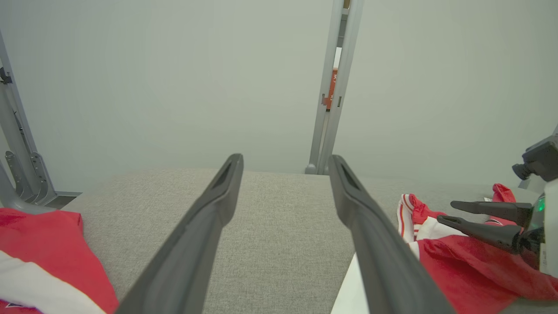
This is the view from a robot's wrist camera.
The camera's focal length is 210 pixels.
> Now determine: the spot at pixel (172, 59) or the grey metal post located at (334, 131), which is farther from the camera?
grey metal post located at (334, 131)
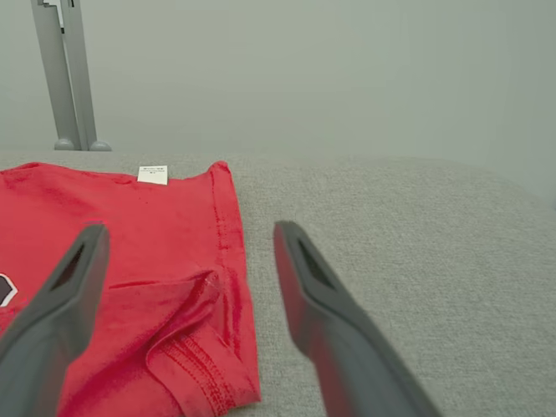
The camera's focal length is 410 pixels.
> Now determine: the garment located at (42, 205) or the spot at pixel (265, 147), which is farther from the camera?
spot at pixel (265, 147)
